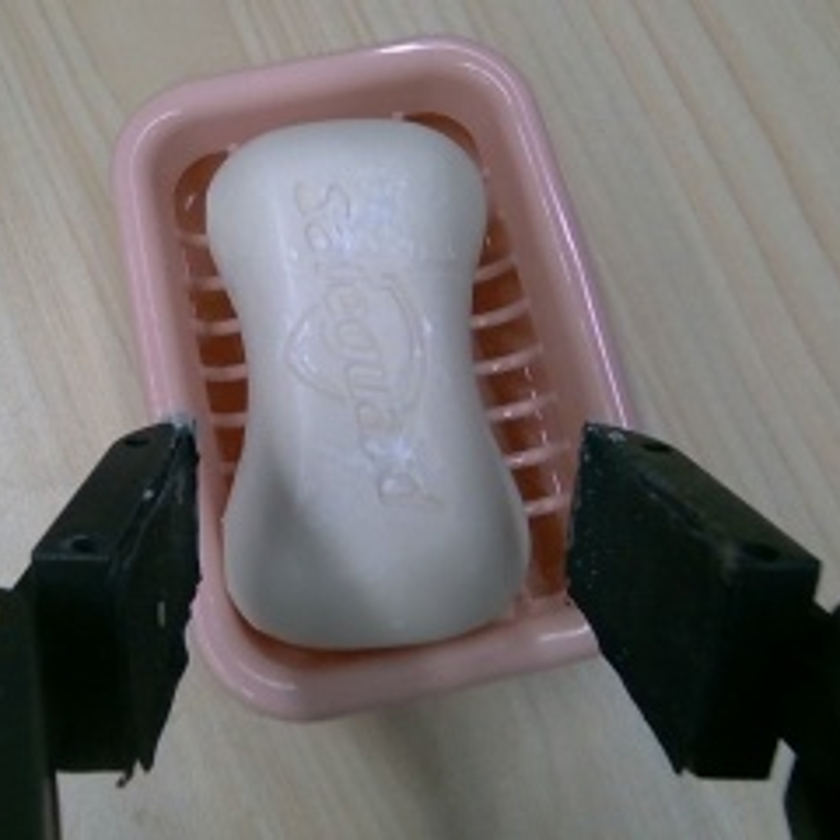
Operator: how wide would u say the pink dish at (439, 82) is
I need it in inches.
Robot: Probably around 3.2 inches.
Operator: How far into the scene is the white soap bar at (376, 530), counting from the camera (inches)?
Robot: 4.7 inches from the camera.
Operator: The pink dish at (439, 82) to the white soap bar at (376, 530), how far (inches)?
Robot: About 3.6 inches apart.
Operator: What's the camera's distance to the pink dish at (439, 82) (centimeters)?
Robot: Depth: 15.0 centimeters.
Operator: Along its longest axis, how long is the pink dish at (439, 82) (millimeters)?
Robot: Somewhere around 120 millimeters.
